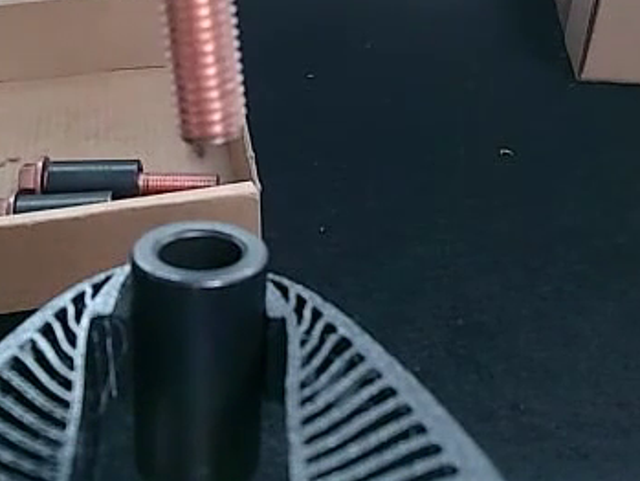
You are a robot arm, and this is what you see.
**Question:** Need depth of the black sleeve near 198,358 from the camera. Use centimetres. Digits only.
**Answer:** 11.8

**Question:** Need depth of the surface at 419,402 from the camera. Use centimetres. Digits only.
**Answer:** 10.2

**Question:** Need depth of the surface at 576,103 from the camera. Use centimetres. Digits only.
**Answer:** 38.2

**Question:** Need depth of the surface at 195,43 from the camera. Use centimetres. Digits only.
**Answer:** 10.7

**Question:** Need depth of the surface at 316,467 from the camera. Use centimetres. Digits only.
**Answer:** 9.4

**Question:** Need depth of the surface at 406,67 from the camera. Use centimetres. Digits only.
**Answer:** 40.3

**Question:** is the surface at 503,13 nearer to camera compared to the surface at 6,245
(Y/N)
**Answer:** N

